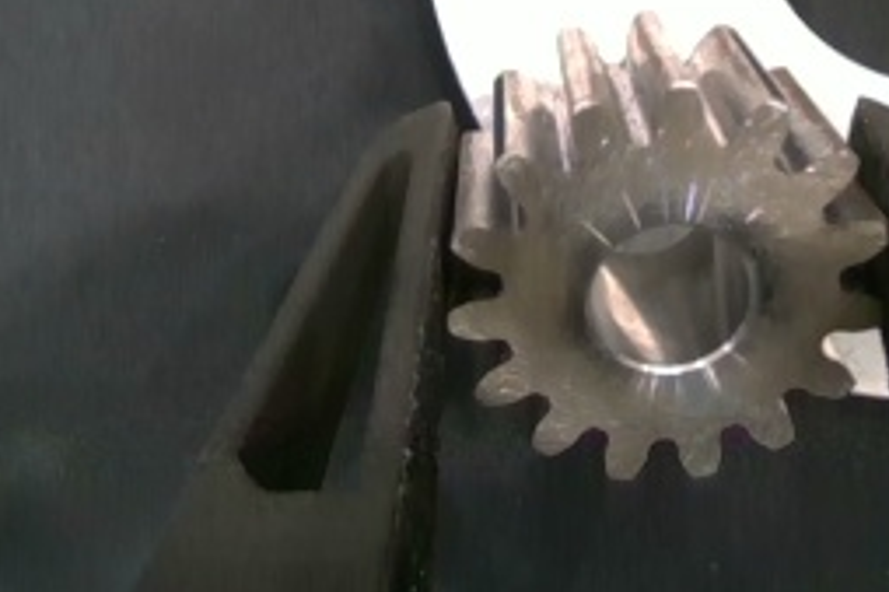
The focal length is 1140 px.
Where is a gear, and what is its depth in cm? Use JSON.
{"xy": [673, 222], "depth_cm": 10.2}
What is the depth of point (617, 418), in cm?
10.9
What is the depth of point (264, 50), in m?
0.160
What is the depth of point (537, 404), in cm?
16.6
